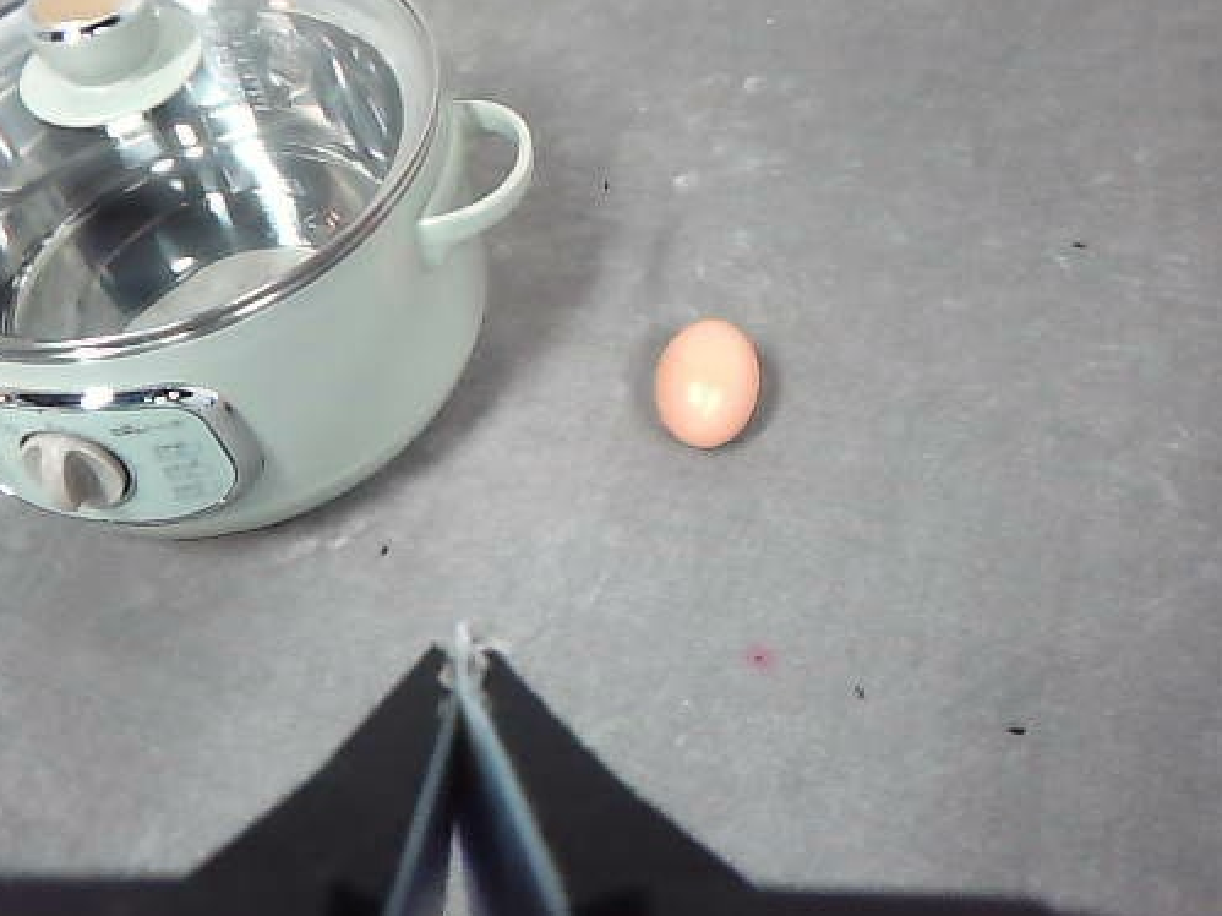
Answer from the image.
- From a fixed spot the same distance from both, which of the pot at pixel (170,241) or the egg at pixel (708,383) would need more zoom to fill the frame?
- the egg
- If a short strip of tape had to go all the way around its width, which is it less likely to reach around, the egg at pixel (708,383) or the pot at pixel (170,241)?
- the pot
